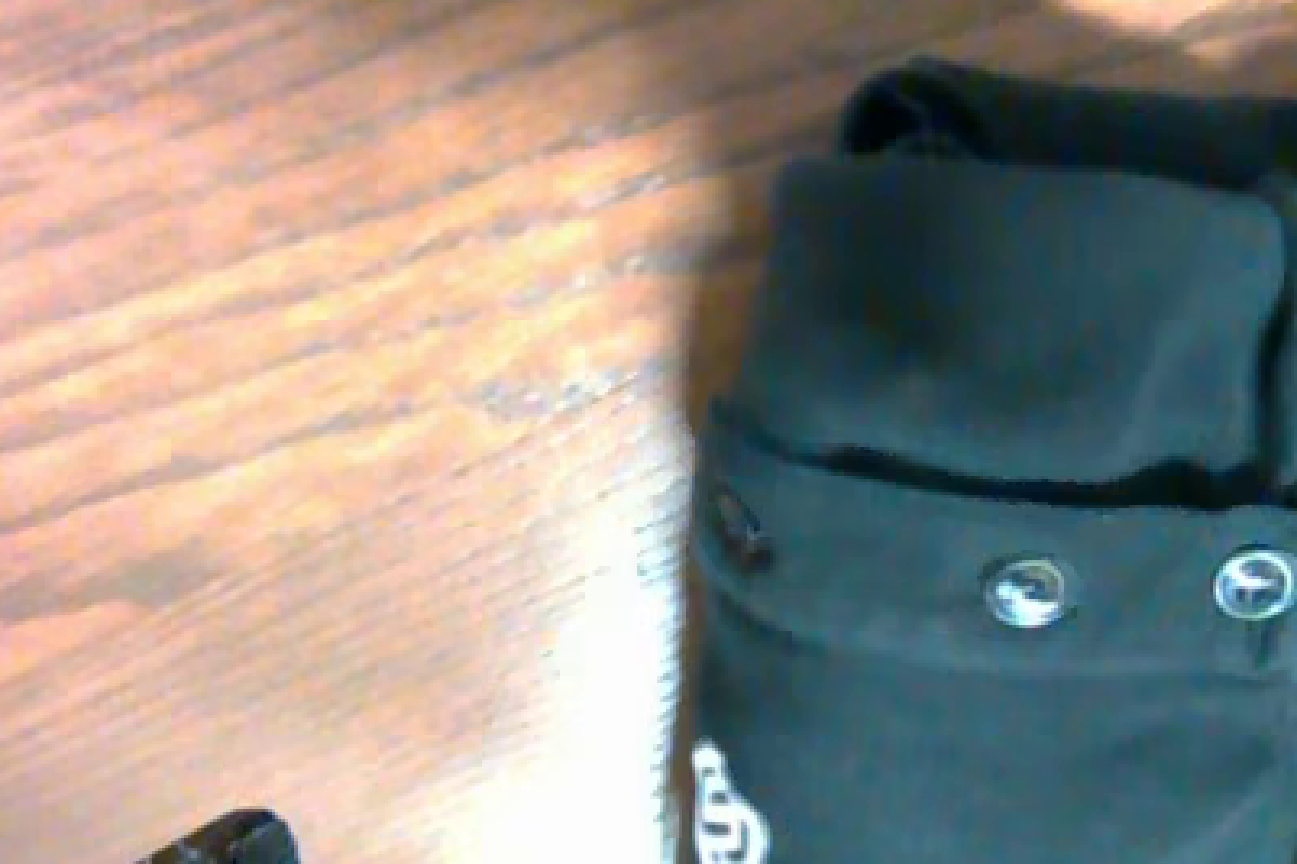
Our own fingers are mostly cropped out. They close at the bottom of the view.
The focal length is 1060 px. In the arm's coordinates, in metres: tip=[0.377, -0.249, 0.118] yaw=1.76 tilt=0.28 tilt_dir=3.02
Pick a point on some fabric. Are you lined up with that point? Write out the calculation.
Fabric: pixel (1175, 331)
Where the gripper would land: (753, 625)
Offset right in the image ≈ 0.062 m
Offset up in the image ≈ 0.045 m
Image right, in the arm's axes = (cos(yaw), sin(yaw)) = (cos(1.76), sin(1.76)) = (-0.188, 0.982)
Image up, in the arm's axes = (-sin(yaw), cos(yaw)) = (-0.982, -0.188)
Move = offset right × image right + offset up × image up = 0.062 × (-0.188, 0.982) + 0.045 × (-0.982, -0.188) = (-0.056, 0.052) m
Target = tip + move = (0.377, -0.249) + (-0.056, 0.052) = (0.321, -0.197) m
Distance to move = √((-0.056)² + 0.052²) = 0.076 m
Lined up (within 0.02 m)? 0.076 ≥ 0.02, so no
